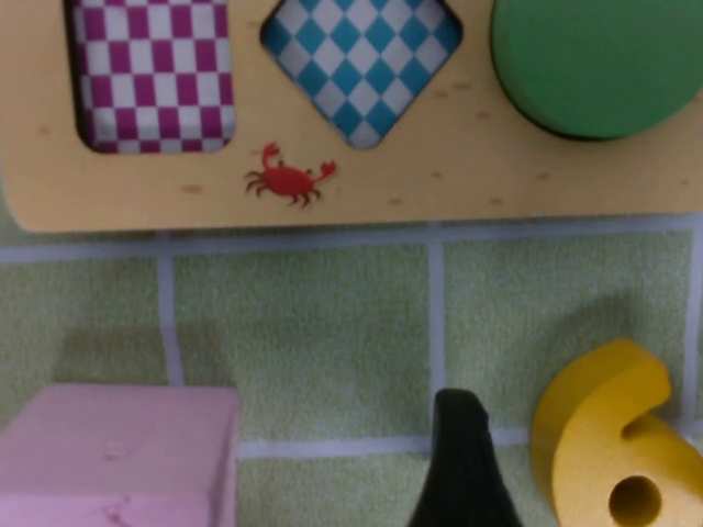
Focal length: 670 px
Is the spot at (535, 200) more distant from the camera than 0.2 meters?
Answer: nope
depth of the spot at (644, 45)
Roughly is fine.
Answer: about 0.11 meters
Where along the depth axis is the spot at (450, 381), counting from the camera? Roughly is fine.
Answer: about 0.13 meters
